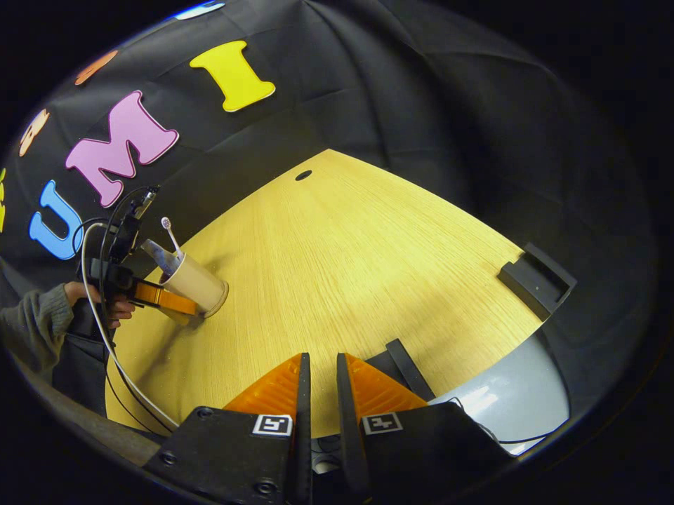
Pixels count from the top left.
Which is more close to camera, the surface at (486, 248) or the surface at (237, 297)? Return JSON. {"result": "surface at (486, 248)"}
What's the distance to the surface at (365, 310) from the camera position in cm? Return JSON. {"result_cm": 21.4}
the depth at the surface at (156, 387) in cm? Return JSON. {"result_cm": 24.5}
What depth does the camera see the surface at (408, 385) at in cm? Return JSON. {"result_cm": 12.4}
